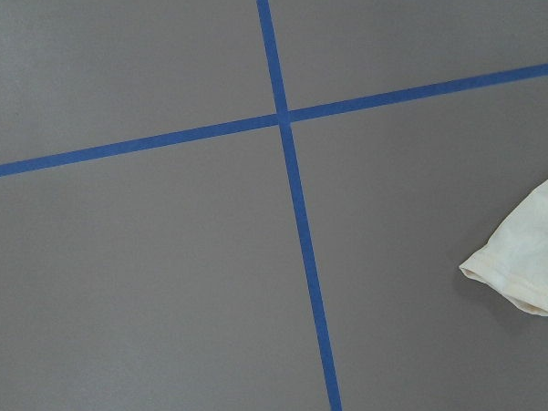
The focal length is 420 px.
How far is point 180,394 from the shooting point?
367 millimetres

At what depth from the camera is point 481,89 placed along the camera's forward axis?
36.3 centimetres

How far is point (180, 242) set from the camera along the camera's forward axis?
367 millimetres

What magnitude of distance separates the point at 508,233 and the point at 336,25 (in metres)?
0.227

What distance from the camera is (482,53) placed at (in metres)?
0.363

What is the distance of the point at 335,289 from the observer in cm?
36.5

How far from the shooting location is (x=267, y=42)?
36.6 cm

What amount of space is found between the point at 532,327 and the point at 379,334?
132 mm

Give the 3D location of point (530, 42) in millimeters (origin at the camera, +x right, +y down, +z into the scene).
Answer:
(218, -139, 363)

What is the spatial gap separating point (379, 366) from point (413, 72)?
255 millimetres

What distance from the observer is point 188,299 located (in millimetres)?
367

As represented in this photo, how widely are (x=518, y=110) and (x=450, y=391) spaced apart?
24.8cm

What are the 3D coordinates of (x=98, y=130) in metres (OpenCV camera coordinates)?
(-0.153, -0.065, 0.368)

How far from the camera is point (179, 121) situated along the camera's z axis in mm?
367

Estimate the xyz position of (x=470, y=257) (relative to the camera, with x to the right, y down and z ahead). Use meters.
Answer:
(0.165, 0.044, 0.356)

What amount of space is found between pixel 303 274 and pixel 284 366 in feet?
0.268

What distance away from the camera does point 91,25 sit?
0.368 m

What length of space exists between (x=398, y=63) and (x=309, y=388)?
290 mm
